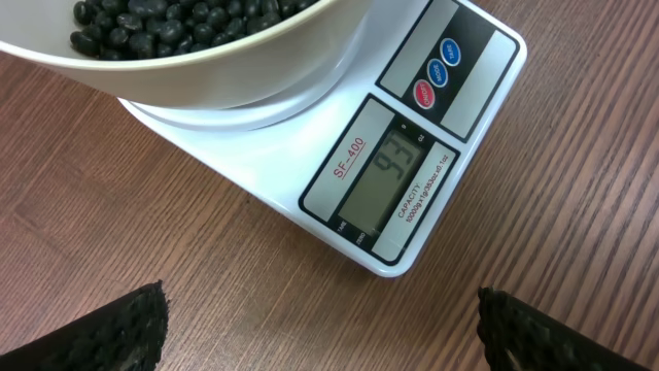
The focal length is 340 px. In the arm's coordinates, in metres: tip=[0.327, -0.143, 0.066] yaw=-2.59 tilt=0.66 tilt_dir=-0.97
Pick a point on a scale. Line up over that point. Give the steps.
Scale: at (257, 176)
Going straight down, the gripper lands at: (334, 283)
Gap right in the picture ~ -0.036 m
Gap up in the picture ~ 0.050 m
Picture right, in the arm's axes = (cos(yaw), sin(yaw)) = (cos(-2.59), sin(-2.59)) = (-0.852, -0.524)
Picture up, in the arm's axes = (-sin(yaw), cos(yaw)) = (0.524, -0.852)
Move = gap right * picture right + gap up * picture up = -0.036 * (-0.852, -0.524) + 0.050 * (0.524, -0.852) = (0.057, -0.024) m
Target = tip + move = (0.327, -0.143) + (0.057, -0.024) = (0.384, -0.167) m
Distance to move = sqrt(0.057**2 + (-0.024)**2) = 0.062 m
Already lined up (within 0.02 m)? 0.062 >= 0.02, so no
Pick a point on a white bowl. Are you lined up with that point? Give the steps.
White bowl: at (237, 67)
Going straight down, the gripper lands at: (334, 283)
Gap right in the picture ~ -0.025 m
Gap up in the picture ~ 0.065 m
Picture right, in the arm's axes = (cos(yaw), sin(yaw)) = (cos(-2.59), sin(-2.59)) = (-0.852, -0.524)
Picture up, in the arm's axes = (-sin(yaw), cos(yaw)) = (0.524, -0.852)
Move = gap right * picture right + gap up * picture up = -0.025 * (-0.852, -0.524) + 0.065 * (0.524, -0.852) = (0.055, -0.042) m
Target = tip + move = (0.327, -0.143) + (0.055, -0.042) = (0.382, -0.185) m
Distance to move = sqrt(0.055**2 + (-0.042)**2) = 0.069 m
Lined up (within 0.02 m)? 0.069 >= 0.02, so no
